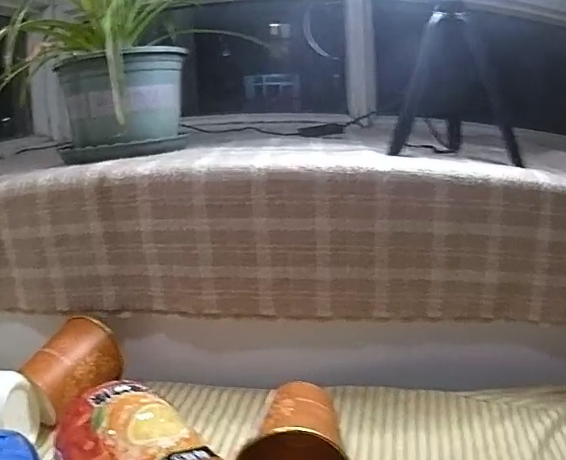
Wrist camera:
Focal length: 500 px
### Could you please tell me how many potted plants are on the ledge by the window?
There is one potted plant on the ledge.

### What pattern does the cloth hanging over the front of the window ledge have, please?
The cloth has a plaid pattern of pale lines on a tan background.

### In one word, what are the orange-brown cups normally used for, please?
Drinking

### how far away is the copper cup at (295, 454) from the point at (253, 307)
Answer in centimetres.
15.5

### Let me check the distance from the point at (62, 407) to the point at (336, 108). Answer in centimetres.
95.1

